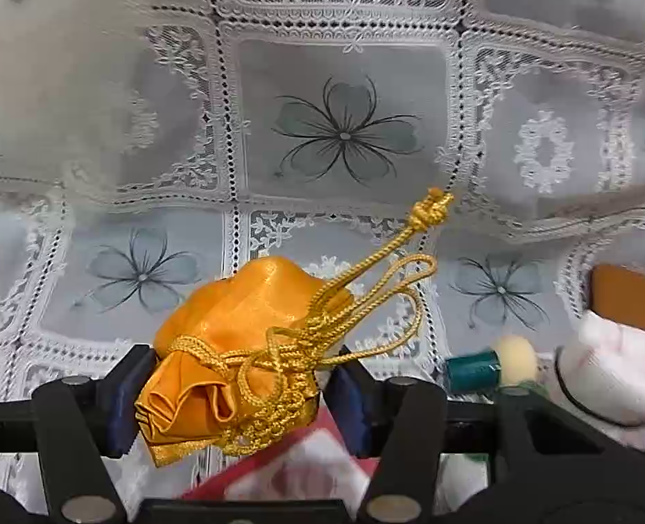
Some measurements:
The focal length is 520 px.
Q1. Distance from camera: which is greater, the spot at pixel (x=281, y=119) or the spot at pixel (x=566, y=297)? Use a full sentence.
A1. Out of the spot at pixel (x=281, y=119) and the spot at pixel (x=566, y=297), the one further from the camera is the spot at pixel (x=566, y=297).

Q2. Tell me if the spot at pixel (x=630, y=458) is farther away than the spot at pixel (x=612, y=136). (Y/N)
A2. N

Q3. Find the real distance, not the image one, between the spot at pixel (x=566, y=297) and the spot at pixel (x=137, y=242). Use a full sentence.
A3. Measured point to point, the spot at pixel (x=566, y=297) and the spot at pixel (x=137, y=242) are 300 mm apart.

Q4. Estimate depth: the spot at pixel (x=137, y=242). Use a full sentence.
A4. Seen from the camera, the spot at pixel (x=137, y=242) lies at a depth of 317 mm.

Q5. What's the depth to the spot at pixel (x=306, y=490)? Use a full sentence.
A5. The z-distance from the camera to the spot at pixel (x=306, y=490) is 190 mm.

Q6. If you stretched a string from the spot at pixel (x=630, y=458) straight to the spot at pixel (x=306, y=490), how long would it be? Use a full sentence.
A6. In the real scene, the spot at pixel (x=630, y=458) and the spot at pixel (x=306, y=490) are separated by 147 mm, point to point.

